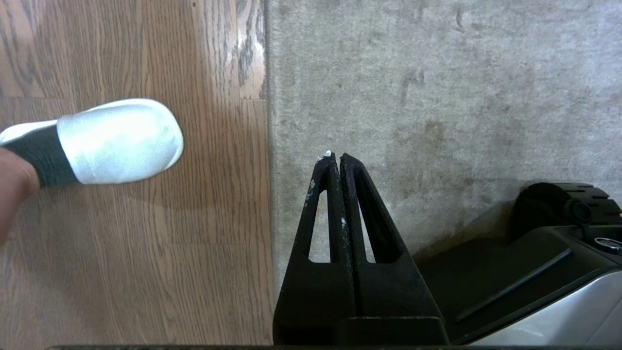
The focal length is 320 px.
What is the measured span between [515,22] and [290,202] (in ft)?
1.289

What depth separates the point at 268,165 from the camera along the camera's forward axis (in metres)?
0.480

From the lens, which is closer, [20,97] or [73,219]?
[20,97]

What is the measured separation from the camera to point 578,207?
343 mm

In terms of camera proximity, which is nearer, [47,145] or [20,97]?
[47,145]

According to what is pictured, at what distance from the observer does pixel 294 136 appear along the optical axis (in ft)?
1.512

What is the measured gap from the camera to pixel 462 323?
11.55 inches

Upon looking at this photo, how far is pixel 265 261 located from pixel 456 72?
409 mm

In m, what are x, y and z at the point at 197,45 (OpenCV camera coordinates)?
(-0.146, -0.184, 0.430)

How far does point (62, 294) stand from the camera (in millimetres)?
572

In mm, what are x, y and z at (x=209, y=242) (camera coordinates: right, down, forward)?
(-159, 103, 528)

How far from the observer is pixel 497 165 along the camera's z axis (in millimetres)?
464

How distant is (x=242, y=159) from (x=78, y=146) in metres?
0.211

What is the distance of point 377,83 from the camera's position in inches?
17.15

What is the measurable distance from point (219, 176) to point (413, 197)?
0.299 m

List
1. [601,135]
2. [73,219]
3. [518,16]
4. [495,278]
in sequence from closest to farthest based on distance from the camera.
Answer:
[495,278] → [518,16] → [601,135] → [73,219]

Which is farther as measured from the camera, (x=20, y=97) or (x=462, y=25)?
(x=20, y=97)

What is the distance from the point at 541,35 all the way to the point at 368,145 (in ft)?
0.875

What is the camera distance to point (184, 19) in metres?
0.421

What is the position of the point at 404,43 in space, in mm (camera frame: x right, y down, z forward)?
(132, -183, 418)

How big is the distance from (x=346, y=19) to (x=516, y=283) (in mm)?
357

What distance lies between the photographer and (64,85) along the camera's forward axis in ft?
1.484

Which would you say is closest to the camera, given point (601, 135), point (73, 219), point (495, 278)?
point (495, 278)
